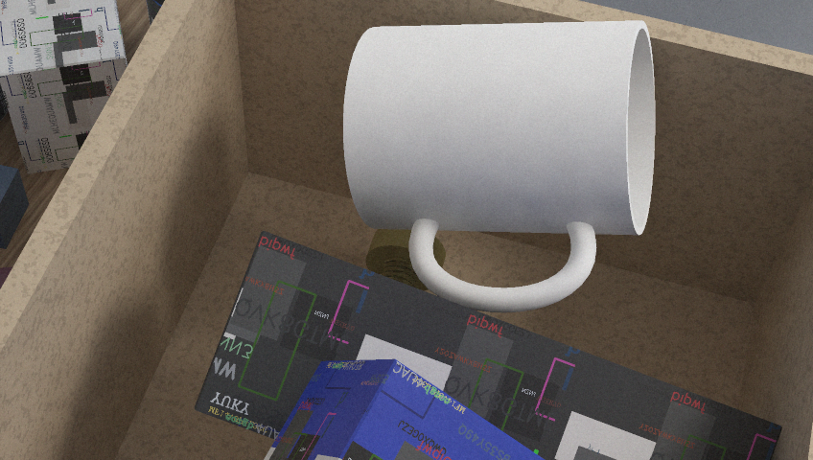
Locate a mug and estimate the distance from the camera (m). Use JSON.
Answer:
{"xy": [502, 141], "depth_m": 0.522}

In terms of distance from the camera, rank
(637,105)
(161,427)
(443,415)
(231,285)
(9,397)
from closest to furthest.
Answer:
(443,415) → (9,397) → (637,105) → (161,427) → (231,285)

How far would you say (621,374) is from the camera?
51.5 cm

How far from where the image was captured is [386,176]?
1.778 ft

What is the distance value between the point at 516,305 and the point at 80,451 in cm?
20.0

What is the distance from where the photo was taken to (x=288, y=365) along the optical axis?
0.50 m

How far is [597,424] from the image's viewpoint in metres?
0.51

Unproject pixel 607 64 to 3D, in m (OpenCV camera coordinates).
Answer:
(0.076, -0.063, 0.515)

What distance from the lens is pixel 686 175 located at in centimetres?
63.7

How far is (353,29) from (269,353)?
0.18 meters

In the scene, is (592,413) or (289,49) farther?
(289,49)

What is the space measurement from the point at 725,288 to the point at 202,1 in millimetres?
303

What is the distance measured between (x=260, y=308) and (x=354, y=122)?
0.286 ft

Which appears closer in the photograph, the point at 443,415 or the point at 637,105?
the point at 443,415

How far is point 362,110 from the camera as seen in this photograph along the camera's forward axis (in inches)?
21.22

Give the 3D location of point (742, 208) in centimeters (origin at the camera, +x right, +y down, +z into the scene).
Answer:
(15.9, -1.0, 64.3)

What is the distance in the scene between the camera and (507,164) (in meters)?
0.53

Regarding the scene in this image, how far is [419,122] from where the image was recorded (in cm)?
53.2
